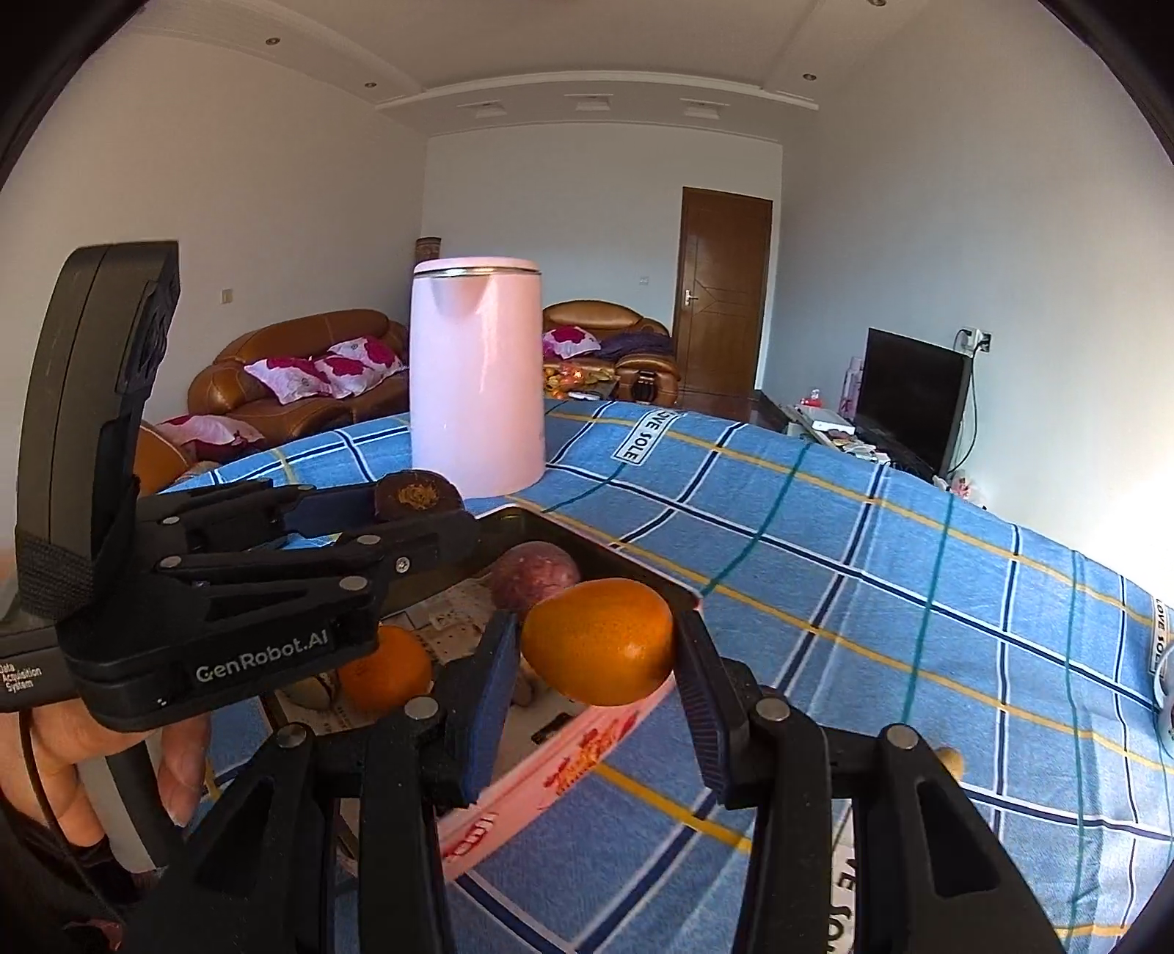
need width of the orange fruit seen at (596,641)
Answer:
I'd say 3.8 cm.
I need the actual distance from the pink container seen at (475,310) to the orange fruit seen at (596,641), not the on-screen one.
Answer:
They're about 31.9 cm apart.
